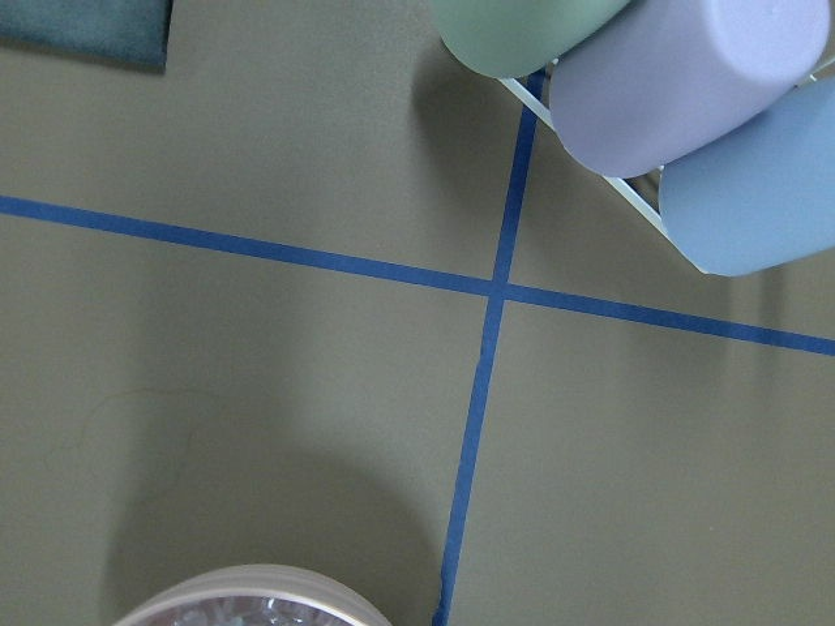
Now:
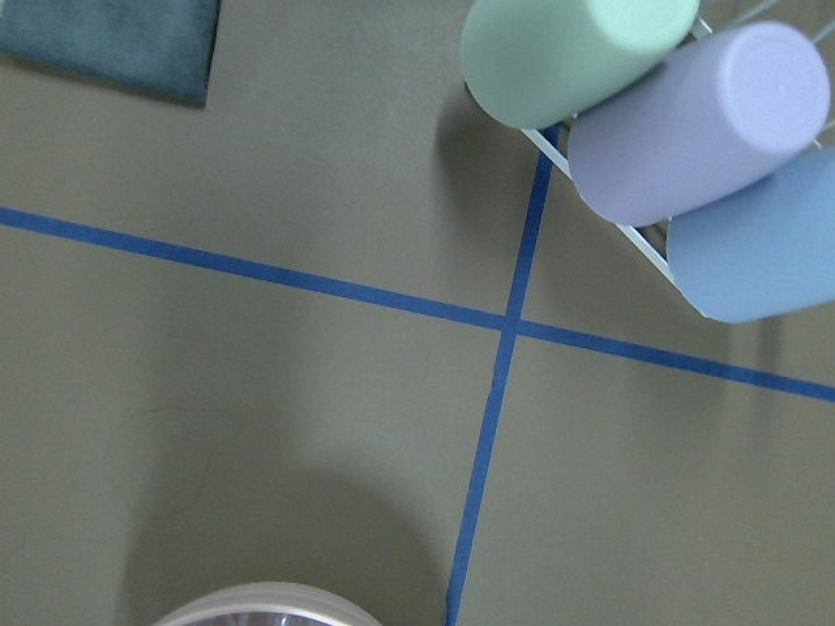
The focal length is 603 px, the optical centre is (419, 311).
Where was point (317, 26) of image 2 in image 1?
out of view
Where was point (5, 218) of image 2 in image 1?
out of view
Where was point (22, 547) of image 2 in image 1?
out of view
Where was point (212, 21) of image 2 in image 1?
out of view
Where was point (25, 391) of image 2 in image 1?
out of view
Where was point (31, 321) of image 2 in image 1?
out of view
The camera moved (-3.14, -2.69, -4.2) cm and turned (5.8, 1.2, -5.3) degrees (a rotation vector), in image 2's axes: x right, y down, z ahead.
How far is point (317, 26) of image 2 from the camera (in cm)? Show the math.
In image 1: out of view, so can't triangulate
Depth by eye ~ 40.6 cm
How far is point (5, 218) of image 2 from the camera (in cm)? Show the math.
In image 1: out of view, so can't triangulate
Depth by eye ~ 38.1 cm
